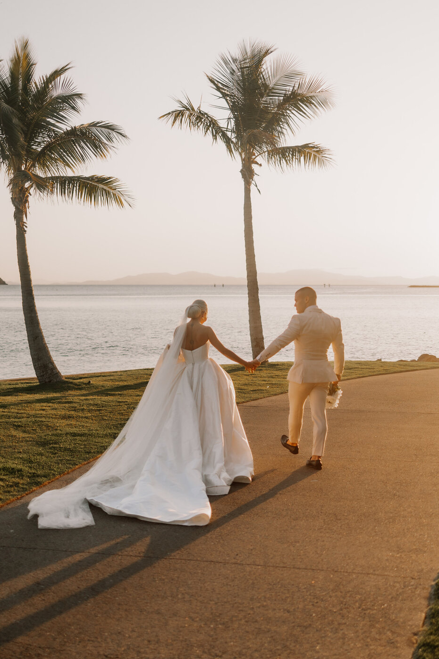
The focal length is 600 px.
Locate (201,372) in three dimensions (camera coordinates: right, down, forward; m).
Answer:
(-0.20, 0.47, 6.69)

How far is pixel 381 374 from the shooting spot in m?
15.8

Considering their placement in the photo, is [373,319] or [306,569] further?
[373,319]

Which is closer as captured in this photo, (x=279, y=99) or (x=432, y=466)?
(x=432, y=466)

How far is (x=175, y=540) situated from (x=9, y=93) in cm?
1276

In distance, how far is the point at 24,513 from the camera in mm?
5608

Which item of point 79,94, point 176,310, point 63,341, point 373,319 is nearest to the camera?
point 79,94

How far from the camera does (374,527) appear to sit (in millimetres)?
5108

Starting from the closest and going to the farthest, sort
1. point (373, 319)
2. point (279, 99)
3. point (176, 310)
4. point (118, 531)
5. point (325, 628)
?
1. point (325, 628)
2. point (118, 531)
3. point (279, 99)
4. point (373, 319)
5. point (176, 310)

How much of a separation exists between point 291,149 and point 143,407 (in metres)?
13.0

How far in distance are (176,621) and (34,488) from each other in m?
3.25

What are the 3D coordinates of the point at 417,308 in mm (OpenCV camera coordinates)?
(25407, -2639, 76778)

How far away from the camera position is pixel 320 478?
257 inches

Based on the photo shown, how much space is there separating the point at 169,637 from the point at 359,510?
2.59m

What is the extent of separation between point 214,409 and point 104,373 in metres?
12.2

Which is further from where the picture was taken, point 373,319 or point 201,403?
point 373,319

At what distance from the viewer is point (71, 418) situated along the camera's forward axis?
10.4 m

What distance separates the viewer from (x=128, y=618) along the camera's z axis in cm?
367

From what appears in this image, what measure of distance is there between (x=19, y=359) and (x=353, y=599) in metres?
26.5

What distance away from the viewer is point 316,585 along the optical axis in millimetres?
4073

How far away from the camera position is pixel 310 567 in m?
4.35

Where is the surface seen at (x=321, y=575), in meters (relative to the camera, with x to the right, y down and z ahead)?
(0.71, 1.71, 4.22)

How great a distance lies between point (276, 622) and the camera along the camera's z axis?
359 centimetres
